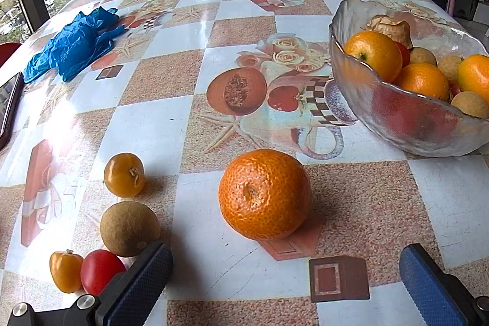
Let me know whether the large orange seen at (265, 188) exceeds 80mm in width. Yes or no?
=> No.
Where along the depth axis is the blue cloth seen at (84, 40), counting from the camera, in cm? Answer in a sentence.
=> From the lens, the blue cloth seen at (84, 40) is about 21.0cm away.
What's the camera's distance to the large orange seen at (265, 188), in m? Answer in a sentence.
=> The large orange seen at (265, 188) has a depth from the camera of 0.099m.
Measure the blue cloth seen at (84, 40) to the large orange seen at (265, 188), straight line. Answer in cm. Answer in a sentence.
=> The distance separating the blue cloth seen at (84, 40) and the large orange seen at (265, 188) is roughly 27.6cm.
